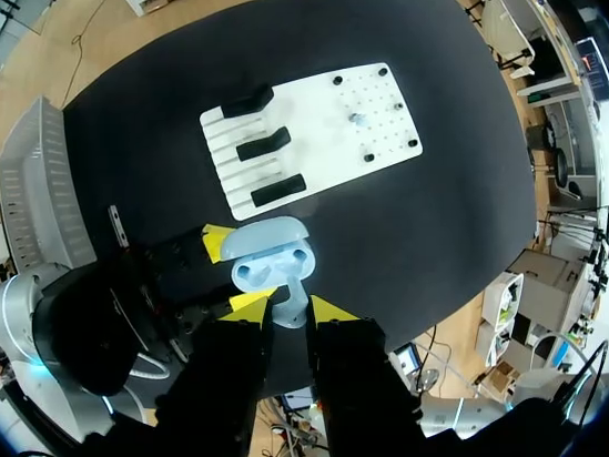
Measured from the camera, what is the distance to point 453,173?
0.338 metres

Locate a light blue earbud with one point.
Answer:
(287, 305)

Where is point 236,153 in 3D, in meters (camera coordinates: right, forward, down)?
(-0.087, 0.283, -0.096)

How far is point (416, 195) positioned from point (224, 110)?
300 millimetres

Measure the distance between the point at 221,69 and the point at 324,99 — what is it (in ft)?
0.512

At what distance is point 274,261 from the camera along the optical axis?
0.433 ft

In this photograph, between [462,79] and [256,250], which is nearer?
[256,250]

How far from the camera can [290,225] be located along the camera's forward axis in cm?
11.9

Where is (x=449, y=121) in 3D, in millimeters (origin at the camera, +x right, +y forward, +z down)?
(256, 322, -182)

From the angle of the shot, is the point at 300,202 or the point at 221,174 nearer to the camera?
the point at 221,174

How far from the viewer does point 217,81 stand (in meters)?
0.265

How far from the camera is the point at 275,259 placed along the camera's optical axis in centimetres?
13.2

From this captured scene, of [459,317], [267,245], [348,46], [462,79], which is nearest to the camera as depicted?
[267,245]

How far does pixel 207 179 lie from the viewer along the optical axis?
28.8 cm

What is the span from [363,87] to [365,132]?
0.072 metres

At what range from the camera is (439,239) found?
0.354 meters

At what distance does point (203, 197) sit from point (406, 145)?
0.300 m

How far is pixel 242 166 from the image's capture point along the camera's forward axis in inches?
11.27
